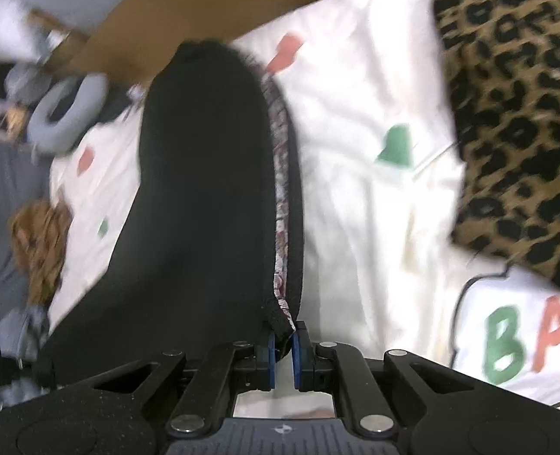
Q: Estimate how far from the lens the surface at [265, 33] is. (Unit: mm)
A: 463 mm.
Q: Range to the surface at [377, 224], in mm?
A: 235 mm.
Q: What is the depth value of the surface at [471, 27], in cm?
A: 17 cm.
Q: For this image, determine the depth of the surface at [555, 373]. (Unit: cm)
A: 13 cm.
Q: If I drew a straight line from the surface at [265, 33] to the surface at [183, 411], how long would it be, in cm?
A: 54 cm.
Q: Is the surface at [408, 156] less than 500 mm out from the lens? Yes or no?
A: Yes.
